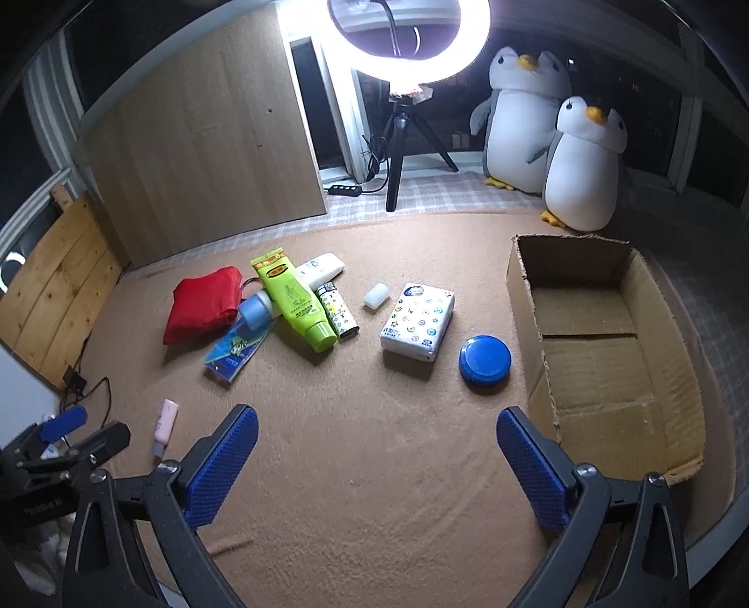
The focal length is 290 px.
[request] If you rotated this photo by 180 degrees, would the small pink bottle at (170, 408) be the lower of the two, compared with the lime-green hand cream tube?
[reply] no
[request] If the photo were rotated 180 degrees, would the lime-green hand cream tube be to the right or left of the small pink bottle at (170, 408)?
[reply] left
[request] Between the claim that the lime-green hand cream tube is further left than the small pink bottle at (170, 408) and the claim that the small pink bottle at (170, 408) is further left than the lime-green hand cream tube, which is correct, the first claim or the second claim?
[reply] the second claim
